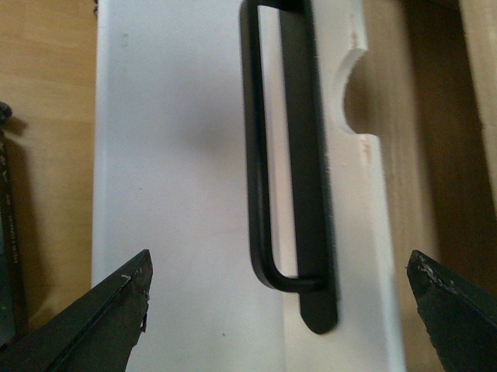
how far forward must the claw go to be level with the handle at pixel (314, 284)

2.6 centimeters.

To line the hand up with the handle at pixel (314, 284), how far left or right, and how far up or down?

Right 2.3 centimeters; down 4.0 centimeters.

